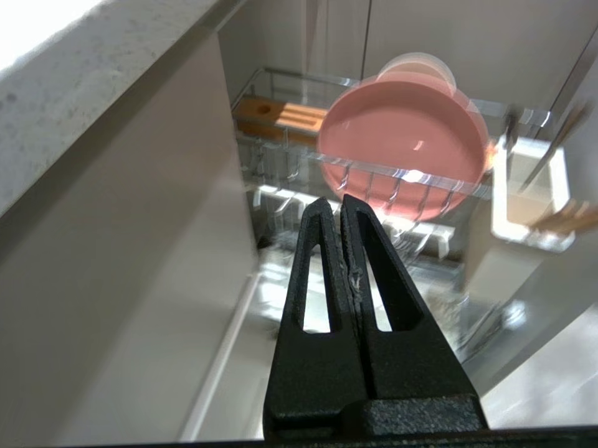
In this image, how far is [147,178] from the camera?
0.901 ft

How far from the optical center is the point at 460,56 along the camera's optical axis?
0.628 metres

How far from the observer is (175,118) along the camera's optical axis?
0.291 m

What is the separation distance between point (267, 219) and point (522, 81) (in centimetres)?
45.6

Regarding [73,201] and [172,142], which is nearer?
[73,201]

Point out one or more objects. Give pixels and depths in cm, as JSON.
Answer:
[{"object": "wooden chopsticks", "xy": [579, 214], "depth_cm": 41.2}, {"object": "pale-pink plate", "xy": [403, 143], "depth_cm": 50.8}, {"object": "white utensil cup", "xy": [529, 205], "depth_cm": 46.6}]

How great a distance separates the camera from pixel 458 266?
58.7 centimetres

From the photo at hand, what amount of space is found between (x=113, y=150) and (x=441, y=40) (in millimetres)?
558

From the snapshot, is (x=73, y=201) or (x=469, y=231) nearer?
(x=73, y=201)

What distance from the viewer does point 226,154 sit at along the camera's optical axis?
0.394 meters

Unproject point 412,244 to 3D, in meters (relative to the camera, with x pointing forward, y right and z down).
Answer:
(0.610, 0.171, 0.031)

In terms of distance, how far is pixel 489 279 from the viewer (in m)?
0.532

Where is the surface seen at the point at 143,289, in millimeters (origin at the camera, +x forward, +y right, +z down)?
(300, -114, 48)

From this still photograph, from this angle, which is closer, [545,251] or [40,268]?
[40,268]

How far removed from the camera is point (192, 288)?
38.3 cm

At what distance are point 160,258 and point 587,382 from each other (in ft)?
3.140

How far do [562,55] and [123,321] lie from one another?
66.2 cm

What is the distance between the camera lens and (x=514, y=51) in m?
0.596
